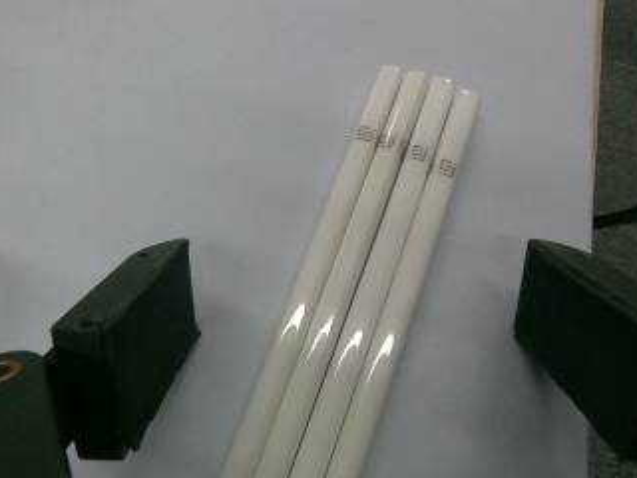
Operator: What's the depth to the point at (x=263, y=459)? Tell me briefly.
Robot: Relative to the camera, the point at (x=263, y=459) sits at a depth of 0.088 metres.
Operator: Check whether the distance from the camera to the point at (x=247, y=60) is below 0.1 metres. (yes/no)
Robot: No.
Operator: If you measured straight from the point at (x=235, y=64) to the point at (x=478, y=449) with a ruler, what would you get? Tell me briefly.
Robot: A string stretched from the point at (x=235, y=64) to the point at (x=478, y=449) would measure 0.132 metres.
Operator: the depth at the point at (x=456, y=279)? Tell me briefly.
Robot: Looking through the camera, the point at (x=456, y=279) is about 0.110 metres away.
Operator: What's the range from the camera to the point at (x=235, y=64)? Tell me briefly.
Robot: Measured from the camera, the point at (x=235, y=64) is 0.145 metres away.
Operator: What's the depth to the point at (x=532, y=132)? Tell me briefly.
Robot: The point at (x=532, y=132) has a depth from the camera of 0.132 metres.
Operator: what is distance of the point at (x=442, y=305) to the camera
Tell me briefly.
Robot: From where the picture was taken, the point at (x=442, y=305) is about 0.107 metres away.
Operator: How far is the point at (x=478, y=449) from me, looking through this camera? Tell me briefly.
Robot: The distance from the camera to the point at (x=478, y=449) is 0.092 metres.
